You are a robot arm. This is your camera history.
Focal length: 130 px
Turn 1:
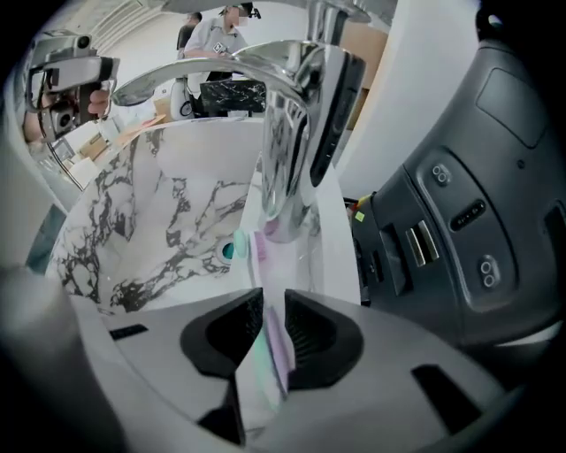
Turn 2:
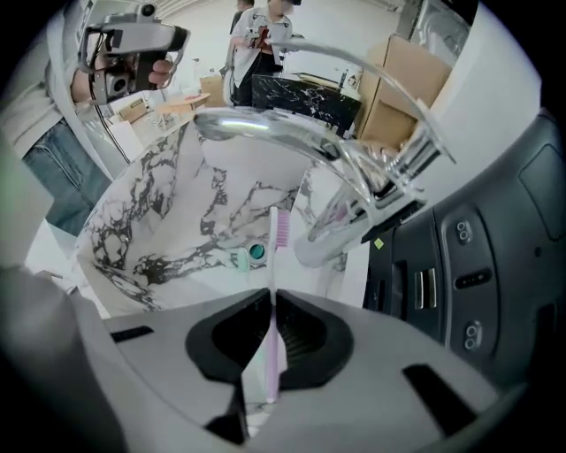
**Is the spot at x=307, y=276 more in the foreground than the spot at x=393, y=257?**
yes

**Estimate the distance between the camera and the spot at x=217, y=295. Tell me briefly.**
25.6 centimeters.

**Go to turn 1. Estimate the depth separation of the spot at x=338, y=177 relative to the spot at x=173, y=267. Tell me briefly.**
36.5 centimeters more distance.

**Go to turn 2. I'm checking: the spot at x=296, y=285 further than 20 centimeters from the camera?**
no

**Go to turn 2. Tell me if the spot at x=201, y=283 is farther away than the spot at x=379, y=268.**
no

